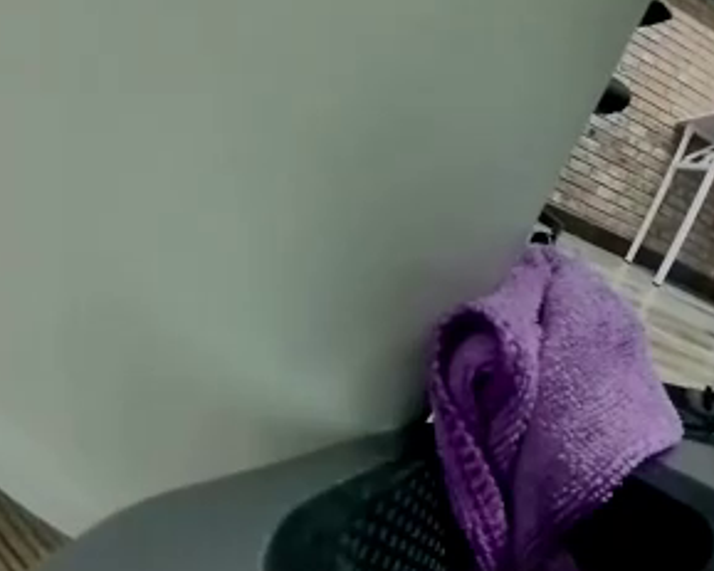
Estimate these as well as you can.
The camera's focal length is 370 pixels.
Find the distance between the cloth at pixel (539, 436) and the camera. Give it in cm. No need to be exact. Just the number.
7
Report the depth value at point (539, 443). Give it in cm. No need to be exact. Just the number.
7
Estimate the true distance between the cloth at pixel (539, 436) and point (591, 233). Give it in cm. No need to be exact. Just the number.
181
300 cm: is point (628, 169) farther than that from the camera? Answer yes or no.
no
